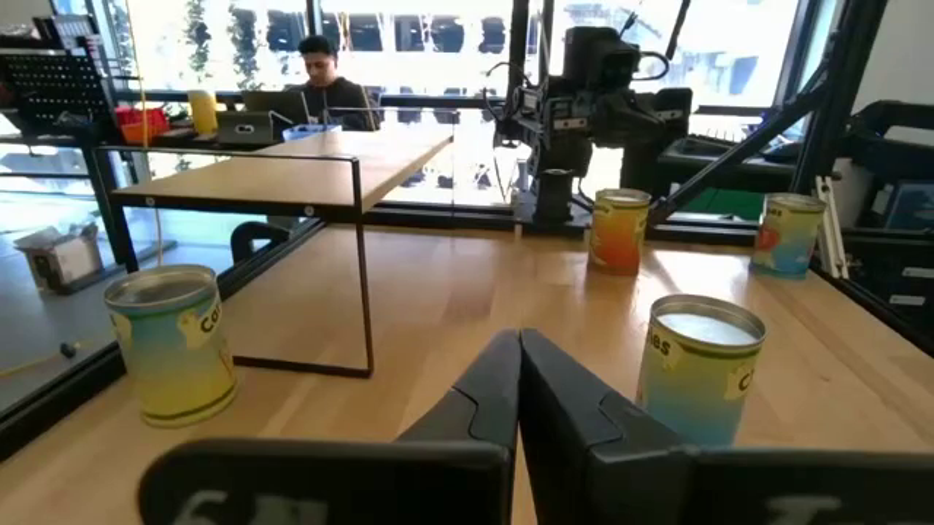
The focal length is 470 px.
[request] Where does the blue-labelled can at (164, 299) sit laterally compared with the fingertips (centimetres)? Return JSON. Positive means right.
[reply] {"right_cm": -22.7}
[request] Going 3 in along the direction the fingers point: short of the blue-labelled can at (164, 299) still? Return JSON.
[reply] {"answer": true}
